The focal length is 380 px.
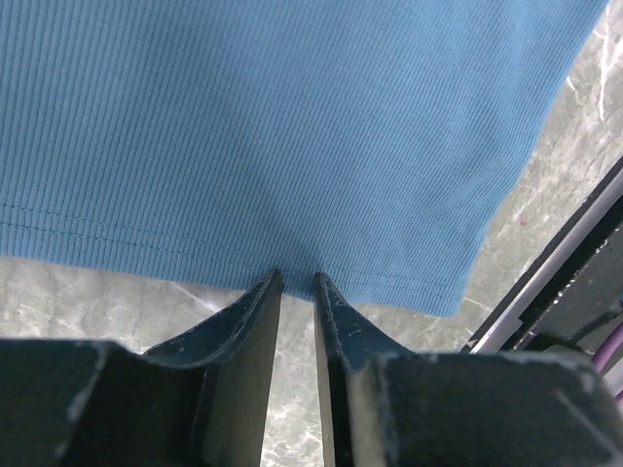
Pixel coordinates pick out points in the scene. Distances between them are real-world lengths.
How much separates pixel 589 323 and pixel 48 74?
0.31m

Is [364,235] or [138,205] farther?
[364,235]

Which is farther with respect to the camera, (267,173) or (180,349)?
(267,173)

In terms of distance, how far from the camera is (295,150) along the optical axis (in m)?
0.13

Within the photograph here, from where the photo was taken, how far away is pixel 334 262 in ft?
0.50

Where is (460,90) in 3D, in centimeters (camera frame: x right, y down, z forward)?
(5.4, -5.2, 13.5)

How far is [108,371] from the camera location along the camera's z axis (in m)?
0.03

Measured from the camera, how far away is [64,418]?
0.100 ft

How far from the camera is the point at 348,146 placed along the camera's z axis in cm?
13.2

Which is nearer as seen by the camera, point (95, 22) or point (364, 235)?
point (95, 22)

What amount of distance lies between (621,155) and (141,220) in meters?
0.22

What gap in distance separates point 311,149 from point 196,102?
0.04 meters

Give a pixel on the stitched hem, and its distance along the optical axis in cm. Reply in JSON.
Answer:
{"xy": [263, 265], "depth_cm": 14.3}

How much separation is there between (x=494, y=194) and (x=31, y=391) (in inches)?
6.75

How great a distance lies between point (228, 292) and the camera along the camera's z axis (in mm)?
147

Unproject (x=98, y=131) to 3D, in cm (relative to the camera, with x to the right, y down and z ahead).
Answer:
(-5.9, -2.9, 10.5)

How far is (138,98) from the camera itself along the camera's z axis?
0.344 feet

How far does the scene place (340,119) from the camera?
126 mm
